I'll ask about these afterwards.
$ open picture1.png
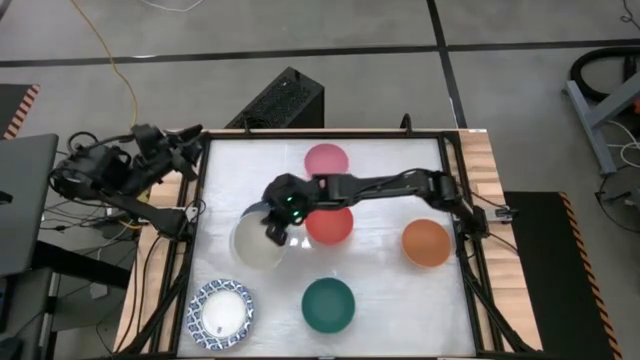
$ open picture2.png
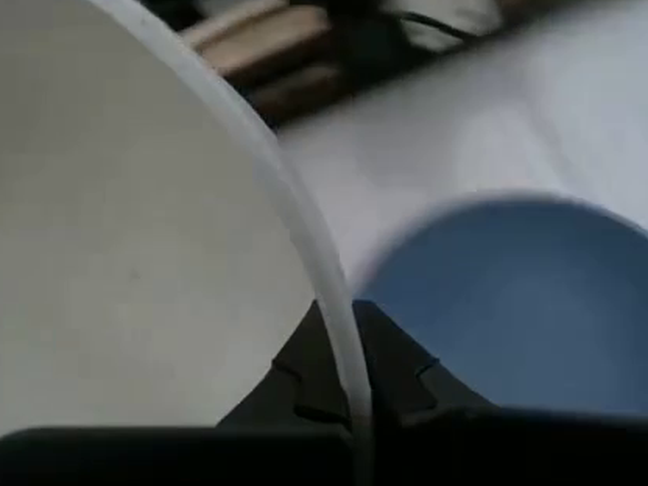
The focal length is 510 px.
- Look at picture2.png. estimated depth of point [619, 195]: 33.1 cm
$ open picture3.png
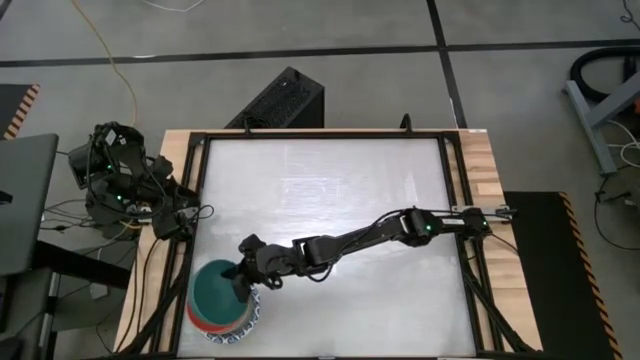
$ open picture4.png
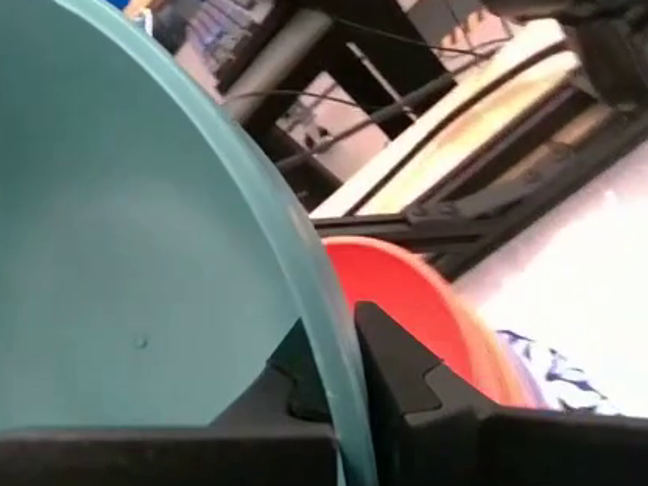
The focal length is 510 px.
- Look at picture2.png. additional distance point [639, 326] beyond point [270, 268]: 11.7 cm
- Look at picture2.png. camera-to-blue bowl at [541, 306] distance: 25.7 cm
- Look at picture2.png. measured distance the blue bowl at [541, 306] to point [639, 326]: 4.2 cm
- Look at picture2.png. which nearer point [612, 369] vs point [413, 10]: point [612, 369]
